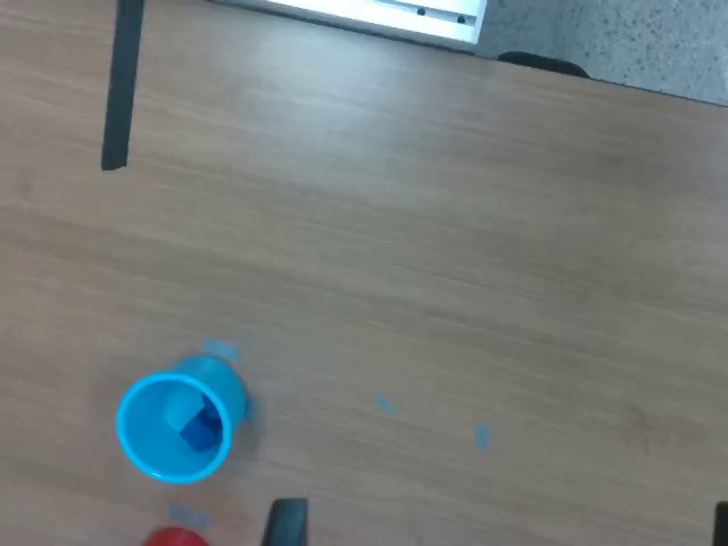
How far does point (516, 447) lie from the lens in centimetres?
62.9

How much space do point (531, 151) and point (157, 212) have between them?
0.330 meters

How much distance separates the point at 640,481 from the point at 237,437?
1.210 ft

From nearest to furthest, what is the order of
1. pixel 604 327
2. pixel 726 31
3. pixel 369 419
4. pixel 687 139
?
pixel 687 139, pixel 604 327, pixel 369 419, pixel 726 31

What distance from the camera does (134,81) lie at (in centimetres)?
60.3

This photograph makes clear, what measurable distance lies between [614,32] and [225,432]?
0.956m

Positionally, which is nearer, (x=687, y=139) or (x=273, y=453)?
(x=687, y=139)

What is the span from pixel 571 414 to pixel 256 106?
383 mm

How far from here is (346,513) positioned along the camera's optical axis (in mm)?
665

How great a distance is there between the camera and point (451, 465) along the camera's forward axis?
641mm

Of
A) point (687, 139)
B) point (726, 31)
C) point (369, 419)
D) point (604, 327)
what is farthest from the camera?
point (726, 31)

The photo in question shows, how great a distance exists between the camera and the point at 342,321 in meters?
0.625

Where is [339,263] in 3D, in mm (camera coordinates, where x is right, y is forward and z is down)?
(-21, 613, -11)

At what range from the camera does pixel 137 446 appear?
1.982 feet

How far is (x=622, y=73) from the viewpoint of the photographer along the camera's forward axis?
1.182 metres

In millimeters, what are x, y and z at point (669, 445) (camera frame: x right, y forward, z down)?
(267, 611, 148)

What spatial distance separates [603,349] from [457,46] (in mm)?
282

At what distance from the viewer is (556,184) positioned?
0.576 metres

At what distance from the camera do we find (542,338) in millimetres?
605

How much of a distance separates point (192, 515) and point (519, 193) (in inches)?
17.25

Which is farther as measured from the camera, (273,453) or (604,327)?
(273,453)

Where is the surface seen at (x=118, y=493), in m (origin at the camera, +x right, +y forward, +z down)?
(-0.241, 0.692, 0.215)

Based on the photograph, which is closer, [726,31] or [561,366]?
[561,366]
